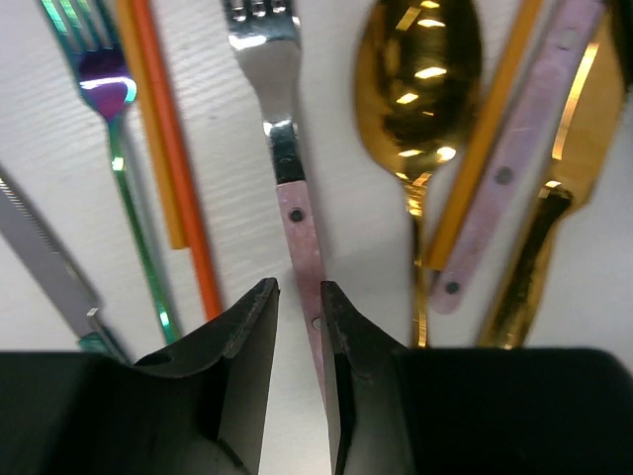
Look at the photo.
What's the depth to the spot at pixel (525,246)? I need it in millimetres. 146
From where this photo was taken, how far away is the spot at pixel (540,300)? I need it in millimetres. 153
How far apart, point to point, are the spot at pixel (270,202) and the spot at pixel (540,300)? I need it in millimetres. 114
Range to the spot at pixel (260,113)? I need it in millimetres. 140
How far from the camera would you say the spot at pixel (220,153) is? I need it in millimetres. 146
